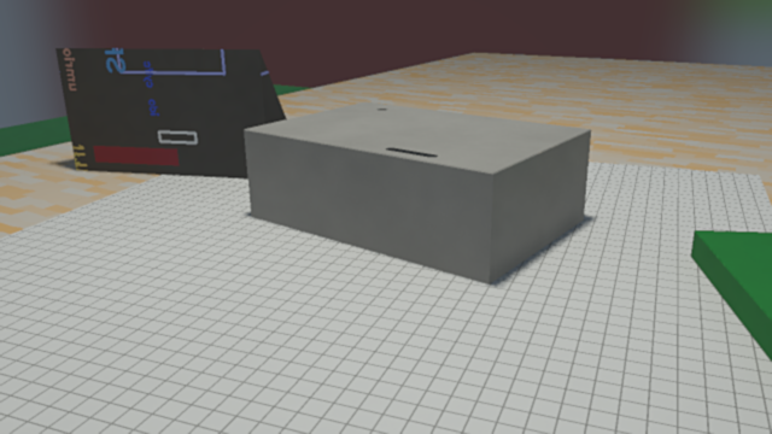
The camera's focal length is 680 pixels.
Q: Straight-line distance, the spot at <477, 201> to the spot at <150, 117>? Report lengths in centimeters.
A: 28.7
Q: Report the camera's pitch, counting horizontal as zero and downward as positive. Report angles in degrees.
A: 19
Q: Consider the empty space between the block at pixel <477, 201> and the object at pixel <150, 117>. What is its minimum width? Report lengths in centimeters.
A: 5.0
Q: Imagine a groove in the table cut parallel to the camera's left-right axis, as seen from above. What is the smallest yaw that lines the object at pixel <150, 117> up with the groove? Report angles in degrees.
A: 13
